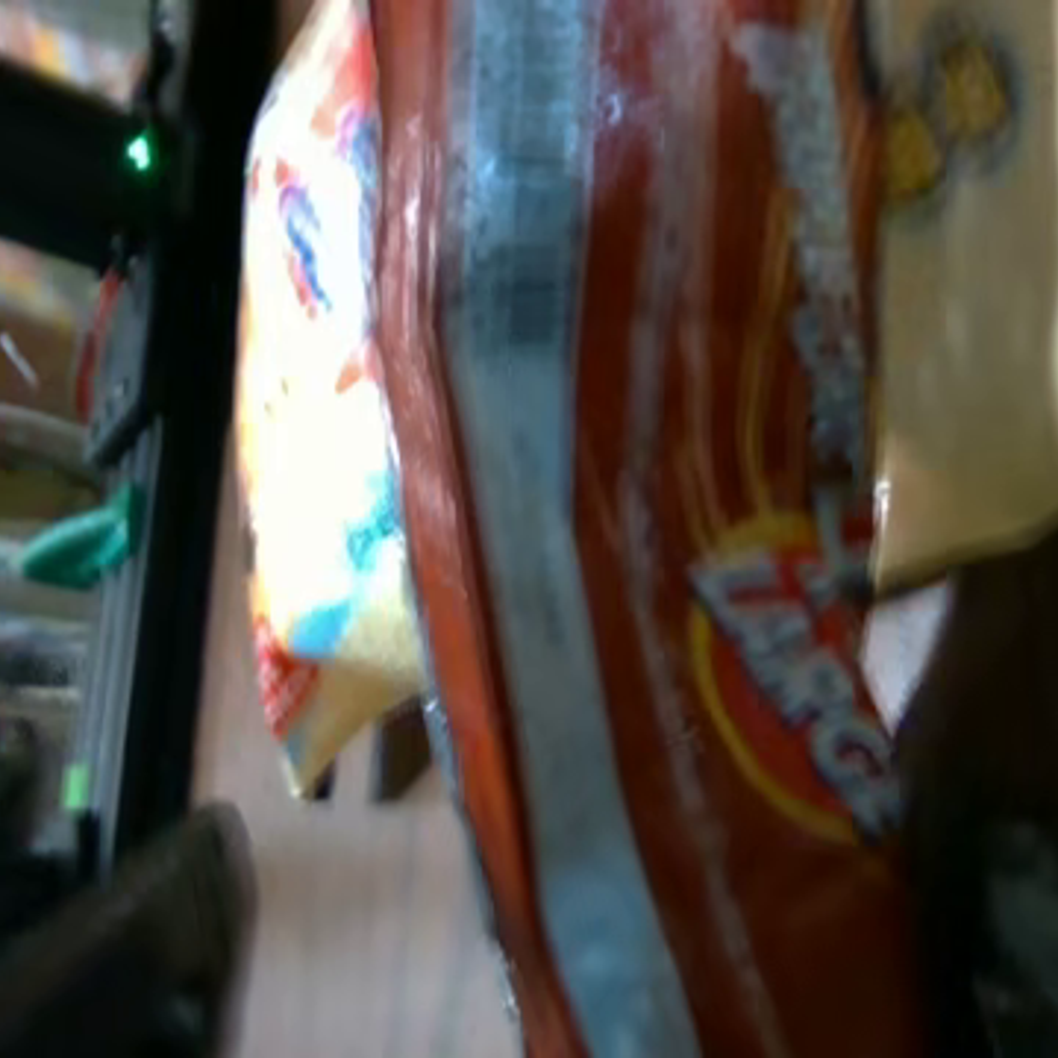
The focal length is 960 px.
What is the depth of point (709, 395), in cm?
7.2
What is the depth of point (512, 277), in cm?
6.7
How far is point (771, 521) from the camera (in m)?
0.077
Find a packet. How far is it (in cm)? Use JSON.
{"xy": [633, 189], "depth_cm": 6.7}
